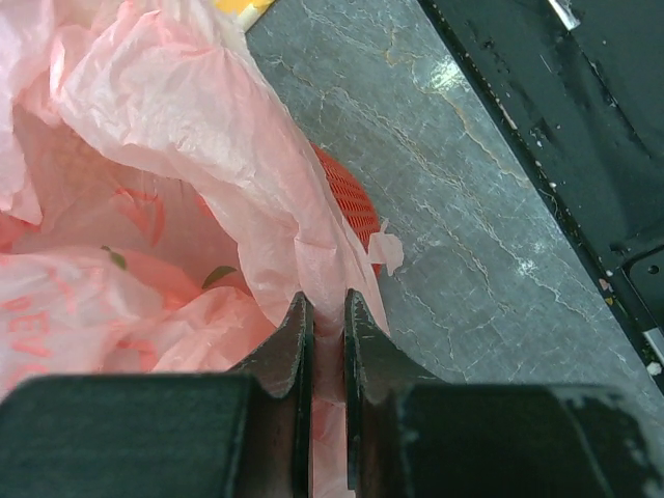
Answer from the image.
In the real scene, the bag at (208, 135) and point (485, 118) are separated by 9.4 inches, point to point.
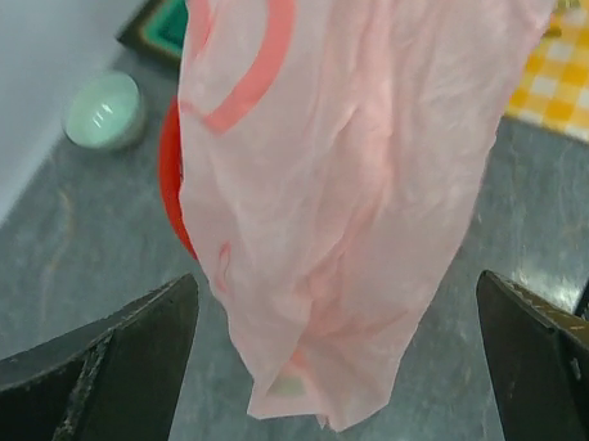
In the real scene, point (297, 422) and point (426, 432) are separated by 5.2 inches, point to point.
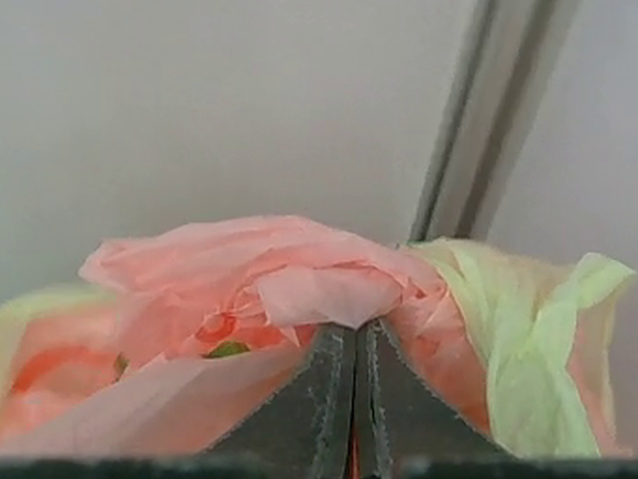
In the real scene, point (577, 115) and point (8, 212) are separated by 10.1 inches, point to point.
